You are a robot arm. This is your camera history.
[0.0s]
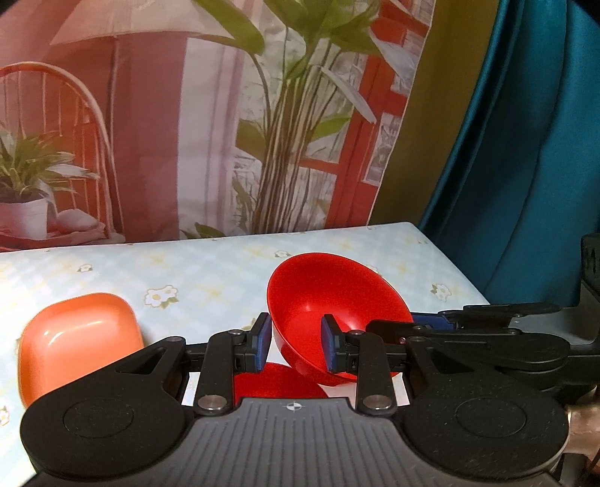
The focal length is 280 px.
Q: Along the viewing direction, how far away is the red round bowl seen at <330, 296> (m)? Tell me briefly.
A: 0.23 m from the camera.
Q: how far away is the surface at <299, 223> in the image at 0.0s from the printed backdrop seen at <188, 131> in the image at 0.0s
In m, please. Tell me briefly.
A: roughly 0.27 m
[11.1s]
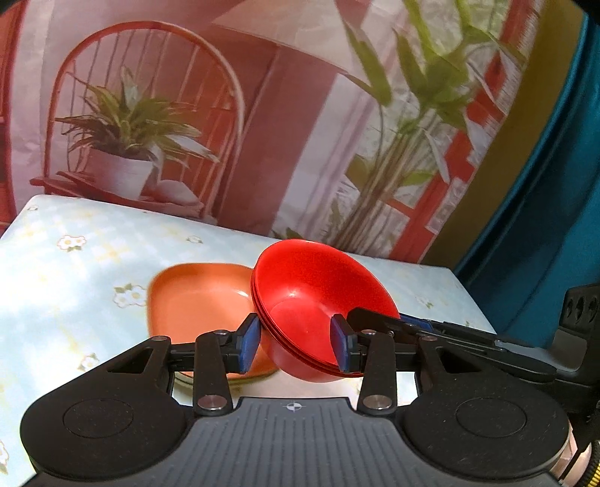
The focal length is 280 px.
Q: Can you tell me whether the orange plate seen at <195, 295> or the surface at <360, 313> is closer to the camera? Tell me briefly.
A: Closer: the surface at <360, 313>
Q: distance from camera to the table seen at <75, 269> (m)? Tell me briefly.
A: About 0.26 m from the camera.
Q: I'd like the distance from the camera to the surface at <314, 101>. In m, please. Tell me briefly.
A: Close to 0.43 m.
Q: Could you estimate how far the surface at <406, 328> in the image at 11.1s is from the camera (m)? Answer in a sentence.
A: The surface at <406, 328> in the image at 11.1s sits about 0.16 m away.
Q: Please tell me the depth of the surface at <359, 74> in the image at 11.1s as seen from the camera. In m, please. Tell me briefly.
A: It's roughly 0.40 m from the lens.
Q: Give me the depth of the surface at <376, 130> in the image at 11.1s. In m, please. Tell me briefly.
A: It's about 0.47 m away.
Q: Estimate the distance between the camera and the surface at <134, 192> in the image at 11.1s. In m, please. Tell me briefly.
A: Depth: 0.46 m.
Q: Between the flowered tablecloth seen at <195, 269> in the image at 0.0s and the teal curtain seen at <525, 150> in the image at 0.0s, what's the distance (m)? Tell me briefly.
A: 0.59 m or so.
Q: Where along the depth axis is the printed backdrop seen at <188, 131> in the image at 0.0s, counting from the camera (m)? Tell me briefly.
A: About 0.38 m from the camera.
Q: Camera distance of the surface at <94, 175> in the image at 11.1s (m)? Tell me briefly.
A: Its depth is about 0.43 m.
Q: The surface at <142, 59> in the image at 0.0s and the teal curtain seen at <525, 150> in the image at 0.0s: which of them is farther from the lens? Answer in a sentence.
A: The teal curtain seen at <525, 150> in the image at 0.0s lies farther out.
